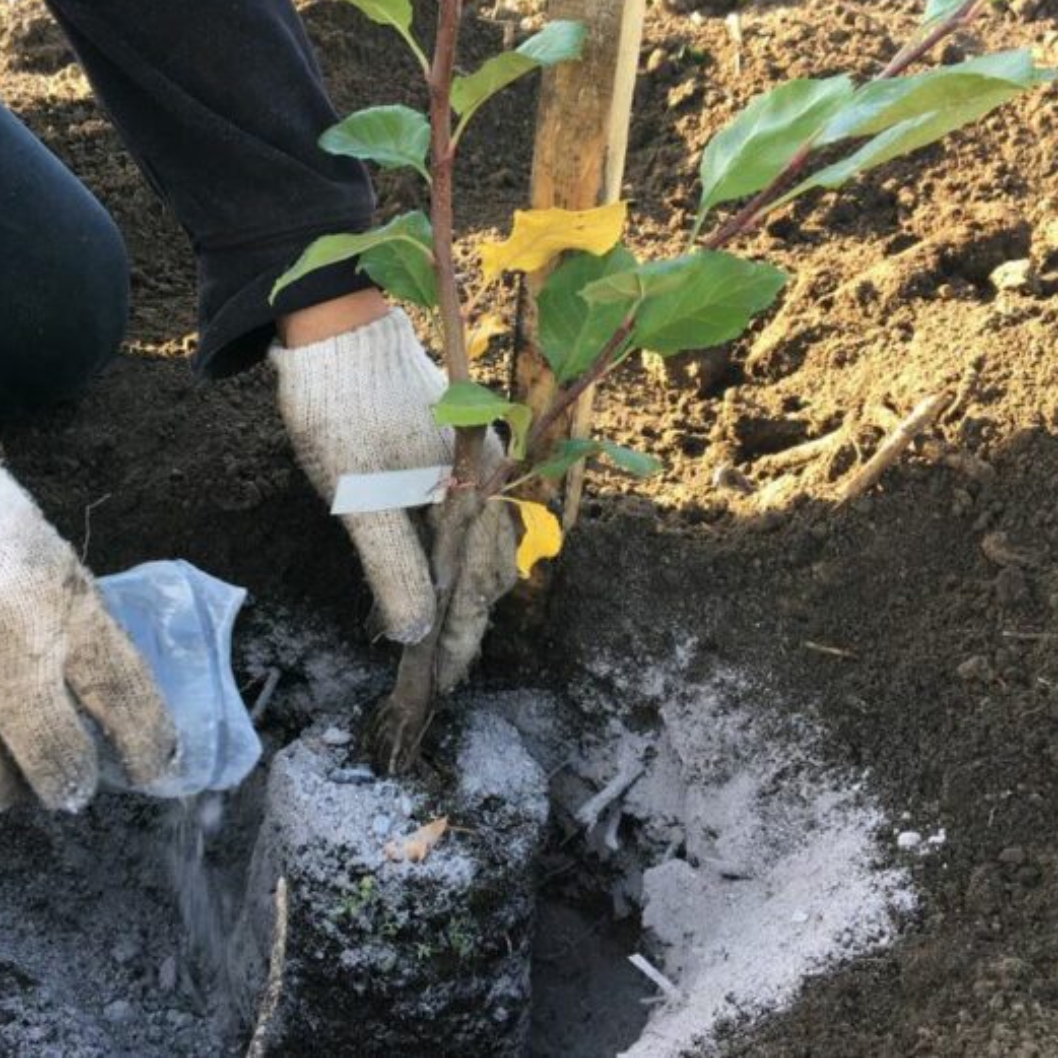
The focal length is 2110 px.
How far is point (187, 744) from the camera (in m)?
0.84
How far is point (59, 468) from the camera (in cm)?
97.4
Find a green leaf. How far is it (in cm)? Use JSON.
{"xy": [920, 112], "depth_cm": 62.0}
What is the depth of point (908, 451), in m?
0.86
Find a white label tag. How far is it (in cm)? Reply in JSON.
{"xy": [390, 490], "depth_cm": 78.3}
